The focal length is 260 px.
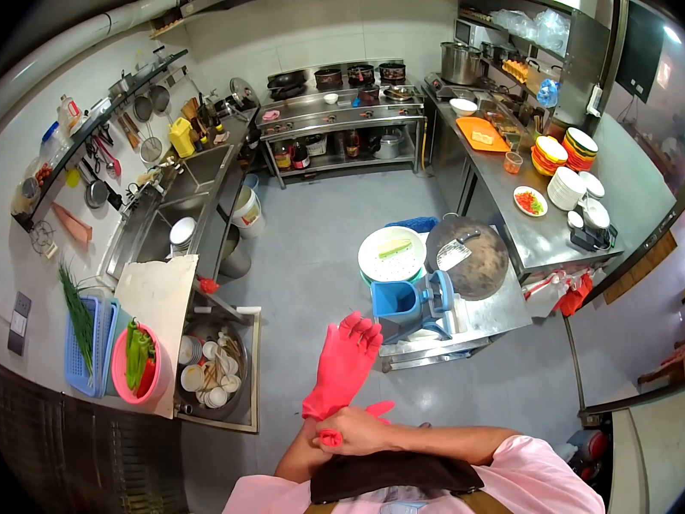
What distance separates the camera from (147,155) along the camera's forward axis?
145.7 cm

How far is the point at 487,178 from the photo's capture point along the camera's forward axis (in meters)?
1.14

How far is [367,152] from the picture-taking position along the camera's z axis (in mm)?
2215

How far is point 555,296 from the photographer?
3.204 ft

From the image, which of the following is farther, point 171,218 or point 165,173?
point 165,173

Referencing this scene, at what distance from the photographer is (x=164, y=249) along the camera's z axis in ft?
4.61

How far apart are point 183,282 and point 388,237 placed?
2.886 feet

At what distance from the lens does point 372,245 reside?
0.92m

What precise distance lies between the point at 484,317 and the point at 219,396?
5.010ft

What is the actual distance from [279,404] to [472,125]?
6.986ft

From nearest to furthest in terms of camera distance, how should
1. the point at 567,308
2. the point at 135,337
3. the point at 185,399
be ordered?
the point at 135,337 < the point at 567,308 < the point at 185,399

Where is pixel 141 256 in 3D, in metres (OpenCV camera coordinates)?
(-1.223, -0.005, 1.253)

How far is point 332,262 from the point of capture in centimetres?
185.9

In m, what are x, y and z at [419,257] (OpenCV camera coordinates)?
(0.260, 0.002, 0.873)

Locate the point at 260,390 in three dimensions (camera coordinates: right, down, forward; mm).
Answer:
(-526, 845, 1465)

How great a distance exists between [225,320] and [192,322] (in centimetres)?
33.6

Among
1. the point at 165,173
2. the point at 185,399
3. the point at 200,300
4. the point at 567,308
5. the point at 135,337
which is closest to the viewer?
the point at 135,337

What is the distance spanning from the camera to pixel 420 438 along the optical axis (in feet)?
1.07

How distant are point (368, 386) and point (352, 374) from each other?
3.797ft

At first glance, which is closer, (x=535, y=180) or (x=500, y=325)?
(x=500, y=325)

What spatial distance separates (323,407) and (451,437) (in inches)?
8.89

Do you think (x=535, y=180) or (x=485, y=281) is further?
(x=535, y=180)

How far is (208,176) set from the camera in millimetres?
2537
